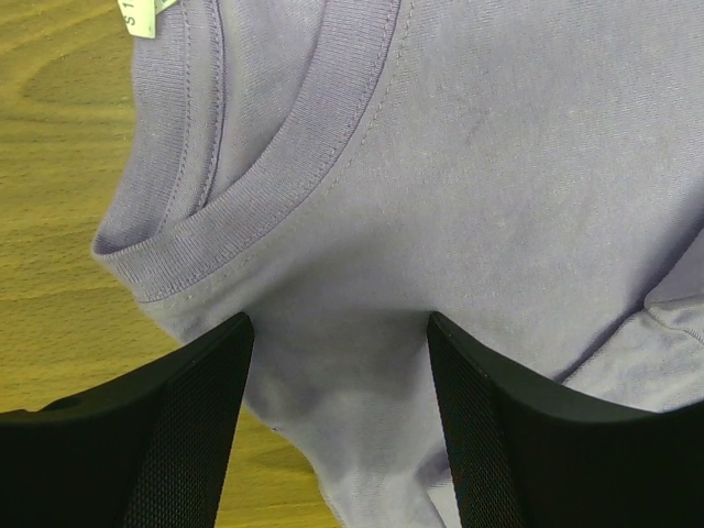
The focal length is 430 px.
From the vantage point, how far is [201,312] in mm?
146

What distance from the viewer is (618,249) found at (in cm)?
14.8

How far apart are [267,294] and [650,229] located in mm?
133

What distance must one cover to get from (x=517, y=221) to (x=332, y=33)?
0.08 m

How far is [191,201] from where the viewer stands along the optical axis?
13.5 cm

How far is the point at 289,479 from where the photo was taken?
17.7 cm

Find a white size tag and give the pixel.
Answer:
[143, 14]

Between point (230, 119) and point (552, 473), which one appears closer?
point (552, 473)

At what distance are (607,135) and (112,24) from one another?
0.506 feet

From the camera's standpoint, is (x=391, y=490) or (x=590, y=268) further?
(x=391, y=490)

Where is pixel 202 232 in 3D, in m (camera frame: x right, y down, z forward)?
(-0.048, -0.012, 0.136)

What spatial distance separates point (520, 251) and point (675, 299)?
0.192 feet

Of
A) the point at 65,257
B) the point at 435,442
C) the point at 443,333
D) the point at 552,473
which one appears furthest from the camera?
the point at 435,442

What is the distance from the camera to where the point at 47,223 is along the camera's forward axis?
0.14 meters

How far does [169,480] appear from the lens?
0.09 m

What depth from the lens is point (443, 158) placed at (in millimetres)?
135

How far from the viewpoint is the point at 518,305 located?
0.501 ft

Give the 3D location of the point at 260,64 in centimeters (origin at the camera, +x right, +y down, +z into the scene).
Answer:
(-2.7, -5.9, 12.3)

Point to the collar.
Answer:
(264, 187)
